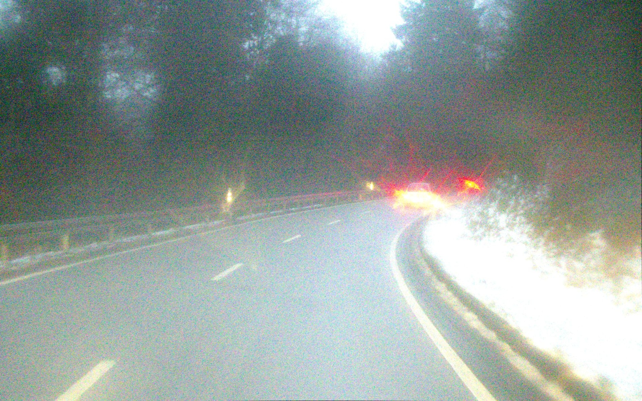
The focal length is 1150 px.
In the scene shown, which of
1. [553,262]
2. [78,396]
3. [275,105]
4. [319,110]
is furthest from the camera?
[319,110]

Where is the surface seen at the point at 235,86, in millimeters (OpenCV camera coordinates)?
(-4073, -5380, 56112)

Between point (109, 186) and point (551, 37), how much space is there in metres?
18.1

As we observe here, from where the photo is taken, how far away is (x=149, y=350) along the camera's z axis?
408 inches

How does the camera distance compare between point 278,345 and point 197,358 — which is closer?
point 197,358

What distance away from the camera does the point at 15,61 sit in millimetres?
43892

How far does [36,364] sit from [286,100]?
198ft

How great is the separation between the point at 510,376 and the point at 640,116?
12150mm

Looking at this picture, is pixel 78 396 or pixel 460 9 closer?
pixel 78 396

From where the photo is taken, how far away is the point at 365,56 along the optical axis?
7544 cm

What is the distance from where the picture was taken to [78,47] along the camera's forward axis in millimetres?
45474

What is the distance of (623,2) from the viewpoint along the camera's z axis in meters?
20.5

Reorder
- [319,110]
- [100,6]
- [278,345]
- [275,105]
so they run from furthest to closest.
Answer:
[319,110] > [275,105] > [100,6] > [278,345]

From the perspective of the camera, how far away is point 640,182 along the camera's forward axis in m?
16.9

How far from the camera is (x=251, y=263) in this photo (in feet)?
70.4

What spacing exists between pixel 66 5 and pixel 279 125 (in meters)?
28.0

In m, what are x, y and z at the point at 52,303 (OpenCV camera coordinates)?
(-3.20, 1.28, 13.76)

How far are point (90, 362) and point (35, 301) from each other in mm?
4859

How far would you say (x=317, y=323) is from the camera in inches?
482

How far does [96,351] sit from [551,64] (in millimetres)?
30353

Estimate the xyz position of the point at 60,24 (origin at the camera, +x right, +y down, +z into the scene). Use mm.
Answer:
(-10043, -6626, 44475)

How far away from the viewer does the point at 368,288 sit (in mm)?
16522

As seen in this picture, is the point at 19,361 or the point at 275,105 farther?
the point at 275,105
